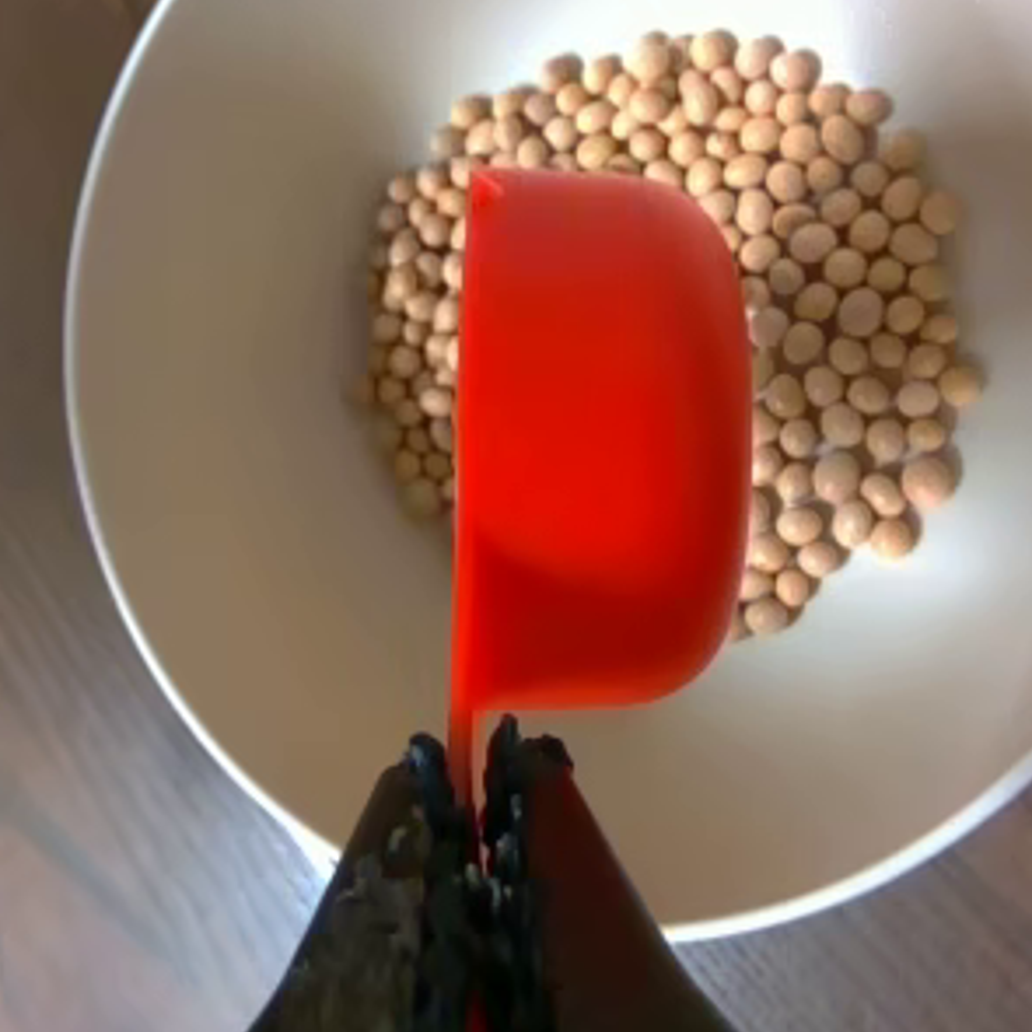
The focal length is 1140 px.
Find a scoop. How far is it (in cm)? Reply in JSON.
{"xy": [603, 316], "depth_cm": 9.8}
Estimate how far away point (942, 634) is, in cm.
16.8
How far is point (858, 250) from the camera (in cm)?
19.0
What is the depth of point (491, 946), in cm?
7.0
